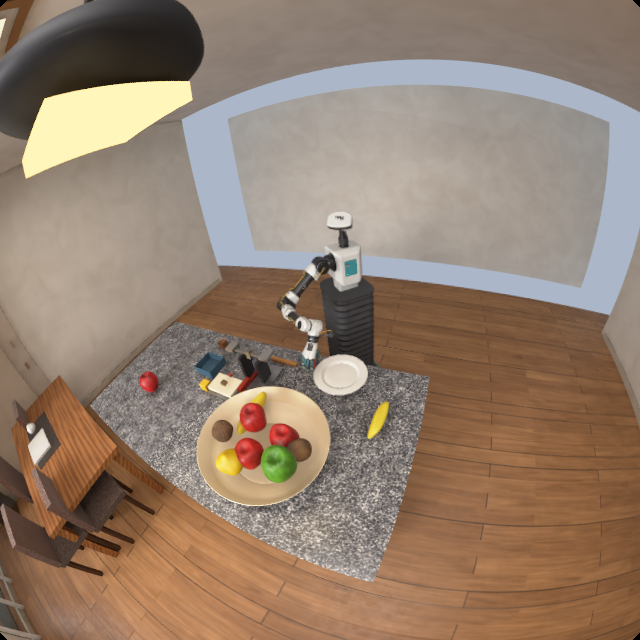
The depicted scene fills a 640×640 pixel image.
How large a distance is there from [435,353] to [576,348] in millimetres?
2077

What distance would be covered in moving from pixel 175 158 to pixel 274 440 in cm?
434.4

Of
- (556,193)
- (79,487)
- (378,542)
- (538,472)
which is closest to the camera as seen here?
(378,542)

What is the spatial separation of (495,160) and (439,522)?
4597mm

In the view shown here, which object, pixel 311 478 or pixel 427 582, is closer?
pixel 311 478

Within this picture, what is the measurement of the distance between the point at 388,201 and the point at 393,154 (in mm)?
834

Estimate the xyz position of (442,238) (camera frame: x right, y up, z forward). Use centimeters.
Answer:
(211.6, 140.8, 418.7)

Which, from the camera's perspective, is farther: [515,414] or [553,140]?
[553,140]

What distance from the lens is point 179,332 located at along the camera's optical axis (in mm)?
2012

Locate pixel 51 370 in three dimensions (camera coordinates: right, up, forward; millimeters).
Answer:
(-3290, -619, 2089)

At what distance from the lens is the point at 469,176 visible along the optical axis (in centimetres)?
337.0

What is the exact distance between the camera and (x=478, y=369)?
2.461 m

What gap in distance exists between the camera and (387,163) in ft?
12.488

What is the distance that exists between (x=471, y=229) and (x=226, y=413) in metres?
4.462

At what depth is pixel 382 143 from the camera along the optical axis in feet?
11.896

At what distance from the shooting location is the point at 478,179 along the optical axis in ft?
10.926

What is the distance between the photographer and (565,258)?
325.4 centimetres

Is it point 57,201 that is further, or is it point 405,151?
point 405,151

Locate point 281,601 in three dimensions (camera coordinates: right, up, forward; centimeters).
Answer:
(-25.1, -183.2, 105.2)

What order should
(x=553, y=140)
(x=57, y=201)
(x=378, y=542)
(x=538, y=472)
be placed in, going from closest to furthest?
1. (x=378, y=542)
2. (x=538, y=472)
3. (x=57, y=201)
4. (x=553, y=140)

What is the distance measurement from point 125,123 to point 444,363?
116.54 inches

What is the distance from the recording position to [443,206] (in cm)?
385.6

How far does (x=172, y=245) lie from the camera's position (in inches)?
146.01
